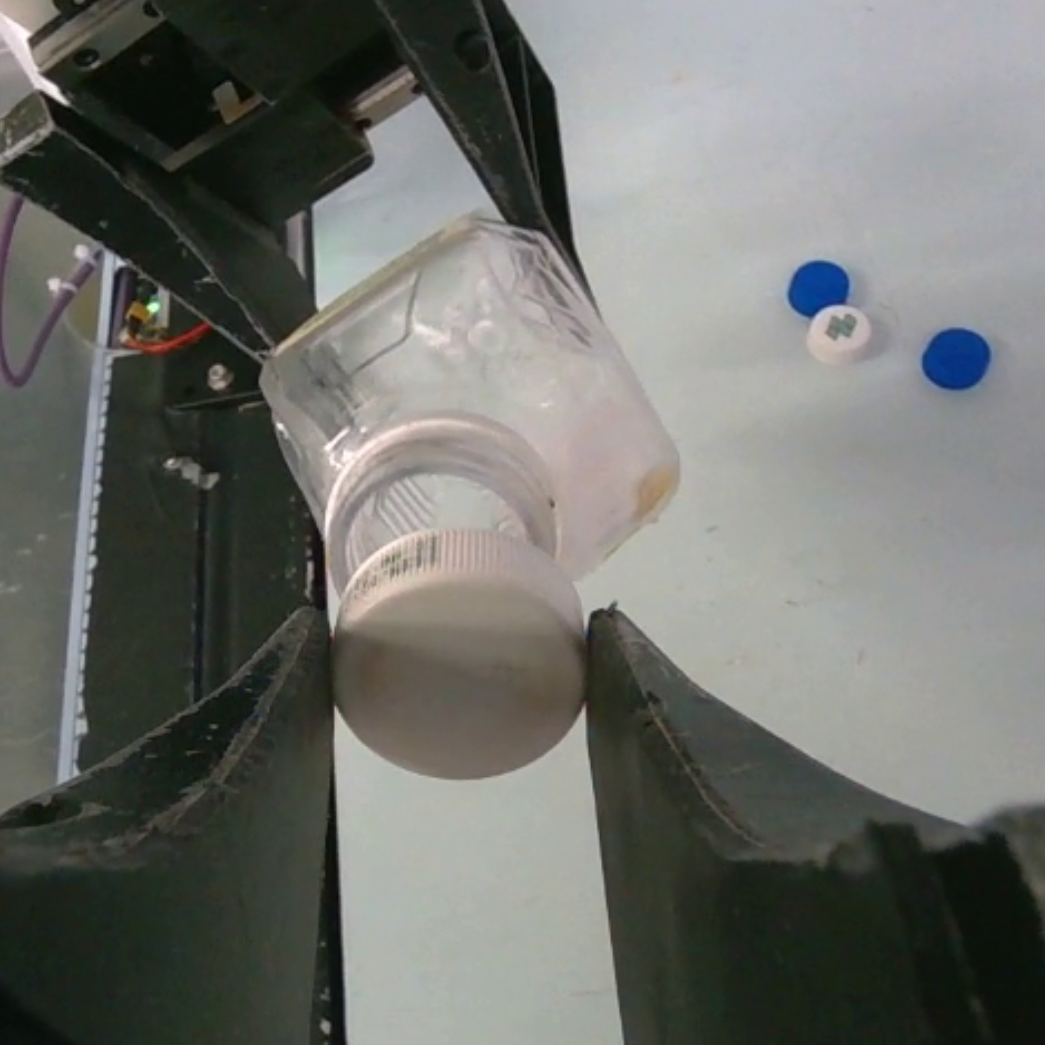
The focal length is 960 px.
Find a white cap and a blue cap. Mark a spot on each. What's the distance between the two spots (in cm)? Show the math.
White cap: pixel (455, 665), depth ≈ 13.4 cm
Blue cap: pixel (961, 348), depth ≈ 47.4 cm
Offset in the image plane ≈ 26.8 cm
Depth offset = 47.4 − 13.4 = 34.0 cm
Straight-line distance = √(offset in the image plane² + depth offset²) = √(26.8² + 34.0²) = 43.3 cm
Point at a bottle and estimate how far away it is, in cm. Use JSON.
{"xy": [475, 442], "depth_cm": 16.1}
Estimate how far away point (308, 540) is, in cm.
49.3
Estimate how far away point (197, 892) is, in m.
0.066
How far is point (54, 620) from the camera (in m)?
0.494
